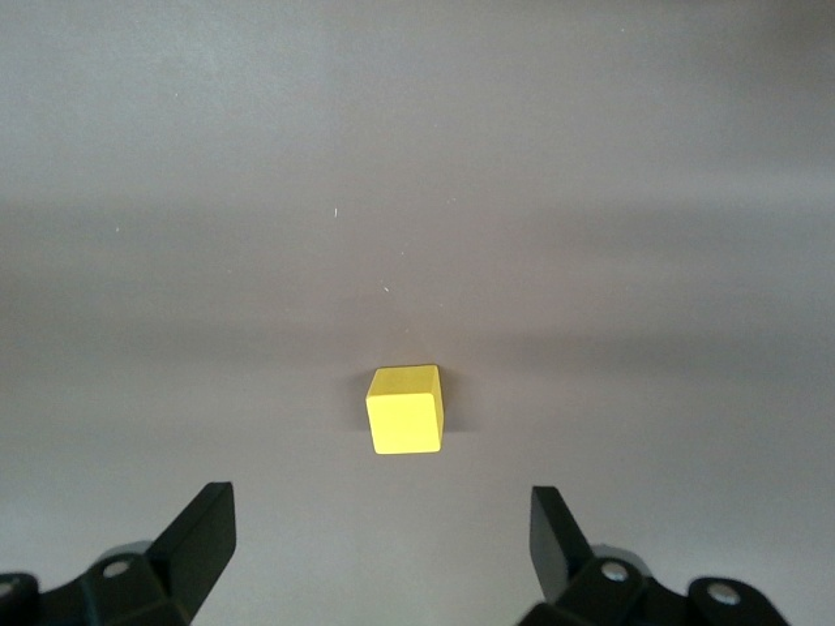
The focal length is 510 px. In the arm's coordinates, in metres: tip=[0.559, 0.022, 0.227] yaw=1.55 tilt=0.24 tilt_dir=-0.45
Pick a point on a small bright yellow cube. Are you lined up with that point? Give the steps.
Small bright yellow cube: pixel (405, 403)
Going straight down, the gripper lands at: (434, 294)
Offset right in the picture: about -0.017 m
Offset up in the picture: about -0.066 m
Picture right, in the arm's axes = (cos(yaw), sin(yaw)) = (cos(1.55), sin(1.55)) = (0.021, 1.000)
Picture up, in the arm's axes = (-sin(yaw), cos(yaw)) = (-1.000, 0.021)
Move = offset right * picture right + offset up * picture up = -0.017 * (0.021, 1.000) + (-0.066) * (-1.000, 0.021) = (0.066, -0.018) m
New position = tip + move = (0.559, 0.022) + (0.066, -0.018) = (0.625, 0.004) m
Length of the move = sqrt(0.066^2 + (-0.018)^2) = 0.068 m
Lined up (within 0.02 m)? 0.068 >= 0.02, so no
